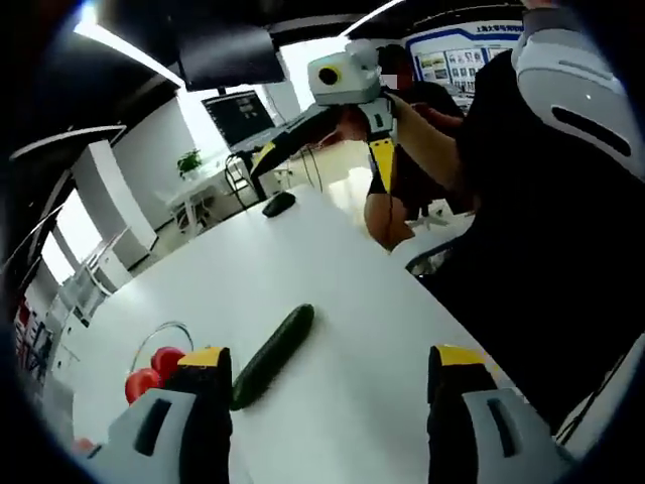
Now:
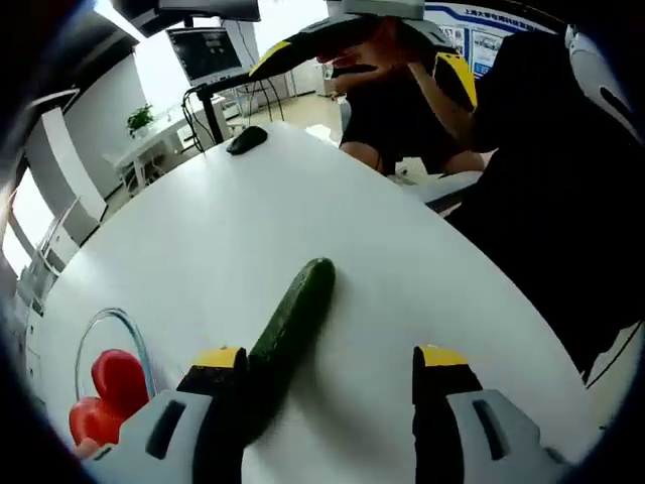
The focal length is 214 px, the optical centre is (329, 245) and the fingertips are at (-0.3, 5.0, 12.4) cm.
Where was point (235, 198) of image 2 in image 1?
[265, 254]
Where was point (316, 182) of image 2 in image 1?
[324, 244]
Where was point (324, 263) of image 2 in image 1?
[307, 307]
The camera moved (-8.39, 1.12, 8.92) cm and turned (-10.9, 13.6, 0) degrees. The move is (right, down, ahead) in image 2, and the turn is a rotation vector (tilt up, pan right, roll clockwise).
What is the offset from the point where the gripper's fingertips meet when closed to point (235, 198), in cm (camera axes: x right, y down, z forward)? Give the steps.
Match in image 1: (265, 254)
Lens distortion: too large to triangulate
Depth ≈ 27.7 cm
Right of the camera ≈ -13.4 cm
Down from the camera ≈ -6.7 cm
Offset = (right, down, depth) - fingertips = (-13.4, -6.7, 27.7) - (-0.3, 5.0, 12.4) = (-13.1, -11.7, 15.3) cm
If I closed now, would that point be between the fingertips? no
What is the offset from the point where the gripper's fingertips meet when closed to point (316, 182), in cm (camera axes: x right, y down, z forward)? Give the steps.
Match in image 1: (324, 244)
Lens distortion: small
With the camera's turn undone = (324, 244) rotated by (10.9, -13.6, 0) degrees = (271, 202)
Shift in x = 271 - 316 = -45 px
Pixels from centre = 271 - 329 = -58 px
Depth = (focal length * move right - pixels from centre * move ahead) / shift = (214 * (-8.39) - (-58) * 8.92) / (-45) = (-1795.46 - (-517.36)) / (-45) = -1278.1 / (-45) = 28.4 cm
Right of the camera ≈ -1.7 cm
Down from the camera ≈ -8.7 cm
Offset = (right, down, depth) - fingertips = (-1.7, -8.7, 28.4) - (-0.3, 5.0, 12.4) = (-1.4, -13.7, 16.0) cm
If I closed now, would that point be between the fingertips? no
